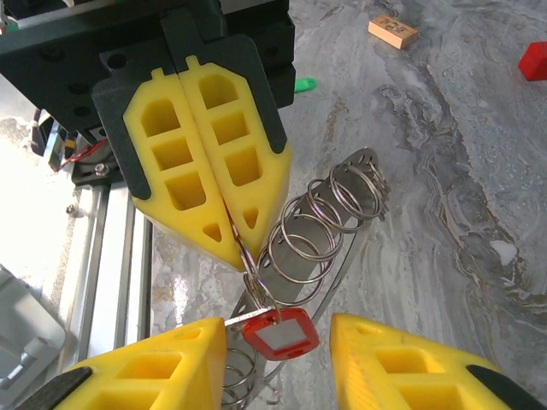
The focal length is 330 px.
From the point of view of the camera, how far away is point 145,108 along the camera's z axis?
99 millimetres

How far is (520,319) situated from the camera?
23.9 cm

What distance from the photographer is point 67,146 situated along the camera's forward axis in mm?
381

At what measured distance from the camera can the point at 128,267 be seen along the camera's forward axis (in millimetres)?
295

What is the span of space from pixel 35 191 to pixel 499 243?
451 mm

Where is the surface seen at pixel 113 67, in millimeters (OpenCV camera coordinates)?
(-52, -45, 107)

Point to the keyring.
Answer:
[319, 229]

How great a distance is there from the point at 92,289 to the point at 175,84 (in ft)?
0.821

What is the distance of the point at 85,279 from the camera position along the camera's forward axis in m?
0.291

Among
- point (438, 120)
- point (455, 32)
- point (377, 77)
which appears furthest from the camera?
point (455, 32)

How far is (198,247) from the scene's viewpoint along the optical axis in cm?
10.3

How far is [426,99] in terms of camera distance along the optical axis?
0.374 metres

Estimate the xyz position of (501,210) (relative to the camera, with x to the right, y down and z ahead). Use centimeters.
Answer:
(19.8, 0.5, 28.8)

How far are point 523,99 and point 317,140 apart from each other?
230 millimetres

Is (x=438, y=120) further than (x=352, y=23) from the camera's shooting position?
No

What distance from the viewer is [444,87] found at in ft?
1.254

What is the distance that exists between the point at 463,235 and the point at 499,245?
0.028 m

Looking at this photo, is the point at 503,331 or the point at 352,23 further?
the point at 352,23

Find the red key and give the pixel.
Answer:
[282,338]
